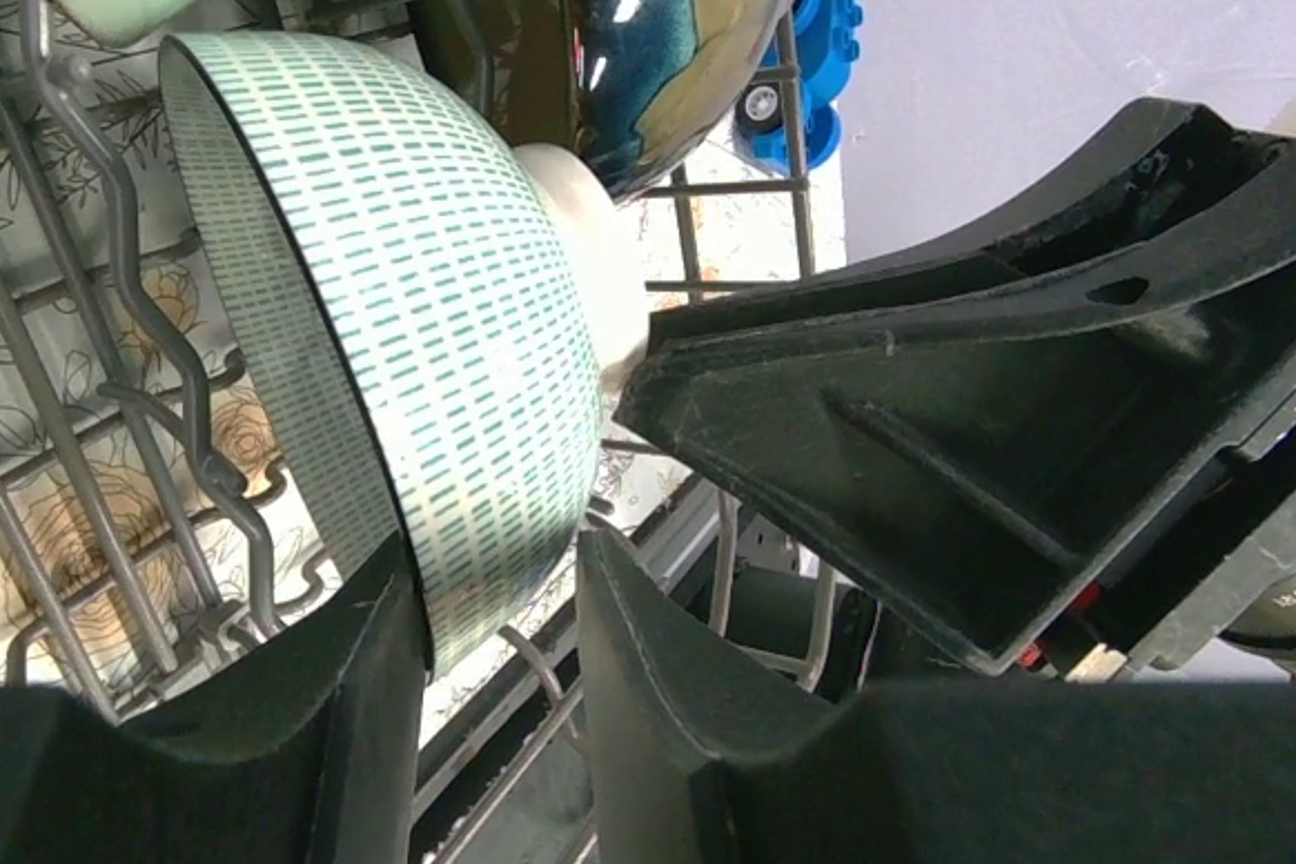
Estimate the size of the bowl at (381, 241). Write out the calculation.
Physical span ≈ 9.2 cm
Edge pixels: (297, 35), (524, 603)
Span in the image = √((524 - 297)² + (603 - 35)²) = 612 px
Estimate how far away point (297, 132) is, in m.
0.13
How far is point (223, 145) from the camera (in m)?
0.17
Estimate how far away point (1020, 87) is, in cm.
56.3
